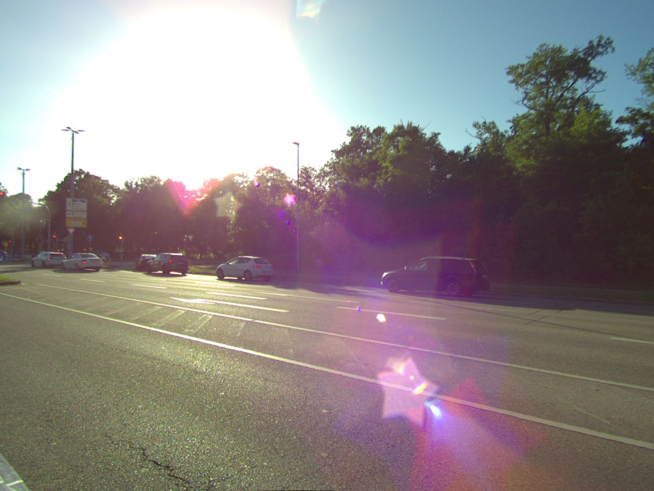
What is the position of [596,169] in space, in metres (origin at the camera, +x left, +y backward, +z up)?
(-15.13, -23.83, 4.18)

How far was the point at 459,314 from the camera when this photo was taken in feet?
31.3

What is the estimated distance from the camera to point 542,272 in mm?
22430

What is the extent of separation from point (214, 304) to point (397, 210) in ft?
72.1

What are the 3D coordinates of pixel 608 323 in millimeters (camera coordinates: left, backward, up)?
(-5643, -8536, -1527)

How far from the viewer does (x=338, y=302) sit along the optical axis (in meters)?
11.7

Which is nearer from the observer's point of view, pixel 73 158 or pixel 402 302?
pixel 402 302

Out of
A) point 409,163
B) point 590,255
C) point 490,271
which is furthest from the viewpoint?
point 409,163

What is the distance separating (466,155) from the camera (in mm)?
28123

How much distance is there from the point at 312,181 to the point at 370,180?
14.7 m

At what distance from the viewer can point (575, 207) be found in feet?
75.5

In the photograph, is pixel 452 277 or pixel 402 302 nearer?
pixel 402 302

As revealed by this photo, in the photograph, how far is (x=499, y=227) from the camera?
918 inches

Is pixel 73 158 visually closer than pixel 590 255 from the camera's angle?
No

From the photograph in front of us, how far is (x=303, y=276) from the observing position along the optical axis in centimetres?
2610

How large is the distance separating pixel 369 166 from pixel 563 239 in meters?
21.1

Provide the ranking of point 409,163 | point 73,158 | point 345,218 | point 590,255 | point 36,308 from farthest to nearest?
point 73,158 → point 345,218 → point 409,163 → point 590,255 → point 36,308

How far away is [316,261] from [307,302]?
68.8 ft

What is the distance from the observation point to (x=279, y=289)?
1666 cm

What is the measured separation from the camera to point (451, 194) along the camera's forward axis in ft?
108

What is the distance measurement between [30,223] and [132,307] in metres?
69.4

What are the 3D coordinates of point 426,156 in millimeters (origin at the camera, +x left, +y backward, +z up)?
(-7686, -31905, 6666)

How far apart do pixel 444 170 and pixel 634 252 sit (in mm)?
12217
